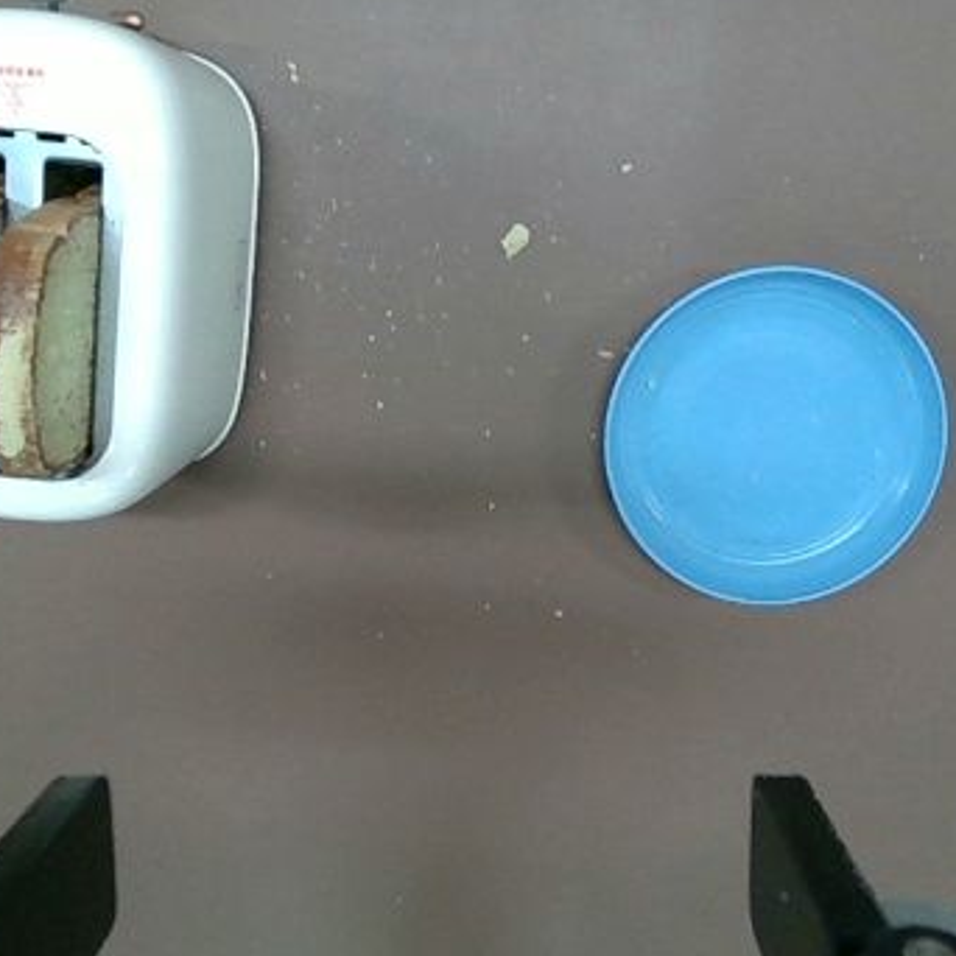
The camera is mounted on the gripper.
**would 20 centimetres of forward travel leave the gripper short of the white toaster
Reply YES or NO.**
YES.

**How big is the sideways gap from the hand to the white toaster, and which way?**
Left: 13.1 centimetres.

**How far is the white toaster displaced vertically from the end effector's aim, in the end effector frame?**
Up: 8.9 centimetres.

